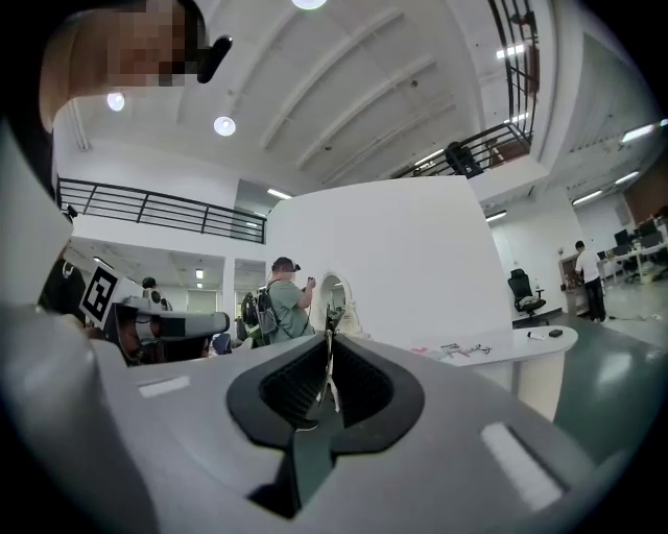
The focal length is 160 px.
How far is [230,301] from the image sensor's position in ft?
9.56

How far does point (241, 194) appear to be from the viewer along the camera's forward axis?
424.9 centimetres

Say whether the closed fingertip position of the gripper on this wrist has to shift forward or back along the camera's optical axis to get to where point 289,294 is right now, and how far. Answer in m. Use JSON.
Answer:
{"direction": "forward", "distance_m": 1.158}

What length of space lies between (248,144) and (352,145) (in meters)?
3.45

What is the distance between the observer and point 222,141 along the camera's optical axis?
3.53 meters

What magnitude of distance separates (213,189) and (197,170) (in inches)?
31.20

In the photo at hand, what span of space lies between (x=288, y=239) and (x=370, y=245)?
1.82 meters

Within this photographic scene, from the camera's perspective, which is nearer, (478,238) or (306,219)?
(478,238)

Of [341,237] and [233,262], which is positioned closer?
[341,237]

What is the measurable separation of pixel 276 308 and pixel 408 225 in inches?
54.44

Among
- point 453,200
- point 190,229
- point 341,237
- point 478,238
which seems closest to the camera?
point 478,238

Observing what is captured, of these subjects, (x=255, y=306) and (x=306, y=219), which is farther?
(x=306, y=219)

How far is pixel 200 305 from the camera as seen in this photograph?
4.92 m

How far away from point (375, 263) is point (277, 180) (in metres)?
4.67

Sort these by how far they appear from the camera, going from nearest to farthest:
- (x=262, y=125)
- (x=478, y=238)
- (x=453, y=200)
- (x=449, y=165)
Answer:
1. (x=478, y=238)
2. (x=453, y=200)
3. (x=449, y=165)
4. (x=262, y=125)

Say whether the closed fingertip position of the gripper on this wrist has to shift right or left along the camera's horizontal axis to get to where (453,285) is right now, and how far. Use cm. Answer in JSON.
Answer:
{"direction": "right", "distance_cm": 93.8}

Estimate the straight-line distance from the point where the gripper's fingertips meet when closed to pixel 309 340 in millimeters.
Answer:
13

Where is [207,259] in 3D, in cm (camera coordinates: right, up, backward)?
(-299.7, 7.5, -313.8)

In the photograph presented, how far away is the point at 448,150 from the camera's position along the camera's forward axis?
2256mm

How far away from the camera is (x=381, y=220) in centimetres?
157.8

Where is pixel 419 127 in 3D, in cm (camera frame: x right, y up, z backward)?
(267.1, 423.1, -367.2)

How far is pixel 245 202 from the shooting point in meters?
4.36

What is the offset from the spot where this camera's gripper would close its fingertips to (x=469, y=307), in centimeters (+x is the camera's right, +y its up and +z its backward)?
(101.9, -28.3, -83.5)

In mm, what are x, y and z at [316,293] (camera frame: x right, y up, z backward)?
(-235, -429, -2123)

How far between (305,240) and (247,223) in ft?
7.32

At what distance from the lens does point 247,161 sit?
13.374 ft

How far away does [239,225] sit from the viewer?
3.53 metres
